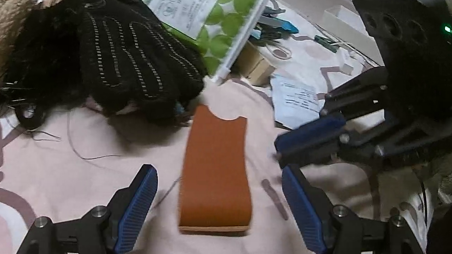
Out of the green-dotted pouch at (216, 8) and the orange-brown leather sleeve at (216, 169), which one is the farther away? green-dotted pouch
the orange-brown leather sleeve at (216, 169), width
(in centimeters) A rough figure will do. Digits only. 4
closer one? the wooden block at (256, 66) / the pink patterned bedspread at (96, 162) pink patterned bedspread
The white-and-blue packet at (297, 96) is how far from the camera, in centimeters? A rough figure will do. Digits only. 23
Estimate the real-world distance between the wooden block at (256, 66) and the green-dotted pouch at (216, 8). (in centimeters) A rough figure will do. Digits only. 8
